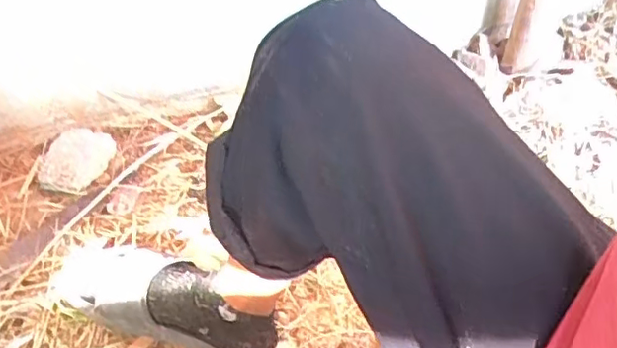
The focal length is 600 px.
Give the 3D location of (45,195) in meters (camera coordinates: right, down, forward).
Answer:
(-0.368, 0.030, 0.840)

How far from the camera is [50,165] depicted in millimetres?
851

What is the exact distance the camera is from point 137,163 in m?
0.873

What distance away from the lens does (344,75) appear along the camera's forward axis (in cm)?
32.2

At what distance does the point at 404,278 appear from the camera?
34.6 centimetres

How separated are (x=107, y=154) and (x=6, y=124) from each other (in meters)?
0.144

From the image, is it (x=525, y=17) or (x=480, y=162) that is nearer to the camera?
(x=480, y=162)

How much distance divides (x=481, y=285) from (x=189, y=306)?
38.9cm

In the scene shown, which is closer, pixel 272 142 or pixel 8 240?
pixel 272 142

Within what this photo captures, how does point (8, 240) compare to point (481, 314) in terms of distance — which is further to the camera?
point (8, 240)

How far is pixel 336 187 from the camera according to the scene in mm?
341

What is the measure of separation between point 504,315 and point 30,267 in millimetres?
632

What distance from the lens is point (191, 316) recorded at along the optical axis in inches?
25.73

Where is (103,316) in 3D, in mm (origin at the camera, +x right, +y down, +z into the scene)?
(-237, 165, 693)

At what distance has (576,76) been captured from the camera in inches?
41.12

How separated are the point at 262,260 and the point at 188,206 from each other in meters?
0.382

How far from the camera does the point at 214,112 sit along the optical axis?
941mm

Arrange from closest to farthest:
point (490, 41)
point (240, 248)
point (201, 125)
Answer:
point (240, 248)
point (201, 125)
point (490, 41)

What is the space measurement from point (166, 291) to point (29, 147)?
1.270 feet

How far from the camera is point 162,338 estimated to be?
693mm

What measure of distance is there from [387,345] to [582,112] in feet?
2.486

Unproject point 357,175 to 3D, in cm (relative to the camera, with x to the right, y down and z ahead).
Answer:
(2.8, 0.1, 33.8)

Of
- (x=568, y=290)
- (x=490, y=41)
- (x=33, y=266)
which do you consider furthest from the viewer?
(x=490, y=41)
